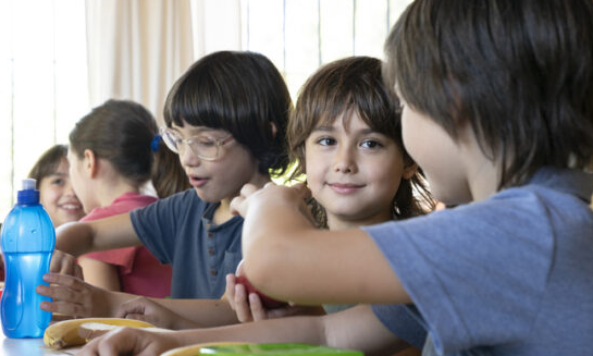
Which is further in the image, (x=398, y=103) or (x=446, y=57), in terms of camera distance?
(x=398, y=103)

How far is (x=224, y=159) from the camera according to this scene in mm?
1679

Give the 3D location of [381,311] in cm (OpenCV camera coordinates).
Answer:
(11, 17, 95)

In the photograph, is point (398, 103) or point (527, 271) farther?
point (398, 103)

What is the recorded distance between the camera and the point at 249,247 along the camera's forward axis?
2.34ft

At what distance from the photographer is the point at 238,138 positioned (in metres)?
1.69

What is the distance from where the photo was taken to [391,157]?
1.36 m

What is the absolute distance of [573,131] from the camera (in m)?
0.74

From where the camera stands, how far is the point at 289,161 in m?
1.72

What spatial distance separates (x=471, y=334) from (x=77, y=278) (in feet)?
3.00

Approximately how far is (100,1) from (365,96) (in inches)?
95.9

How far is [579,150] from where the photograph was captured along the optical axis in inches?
30.0

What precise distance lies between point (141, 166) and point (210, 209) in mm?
693

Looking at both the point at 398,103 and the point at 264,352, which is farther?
the point at 398,103

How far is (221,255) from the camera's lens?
1699 millimetres

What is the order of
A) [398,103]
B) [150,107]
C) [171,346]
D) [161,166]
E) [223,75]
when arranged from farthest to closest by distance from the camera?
1. [150,107]
2. [161,166]
3. [223,75]
4. [398,103]
5. [171,346]

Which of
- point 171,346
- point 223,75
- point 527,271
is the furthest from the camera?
point 223,75

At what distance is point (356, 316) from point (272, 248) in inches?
12.9

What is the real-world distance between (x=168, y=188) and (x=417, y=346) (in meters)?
1.40

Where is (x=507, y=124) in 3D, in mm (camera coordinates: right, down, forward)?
(205, -52, 737)

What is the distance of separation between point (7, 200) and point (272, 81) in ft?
7.06

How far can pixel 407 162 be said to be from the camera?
1.42 meters

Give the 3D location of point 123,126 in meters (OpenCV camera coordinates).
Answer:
(-0.55, -0.16, 2.40)
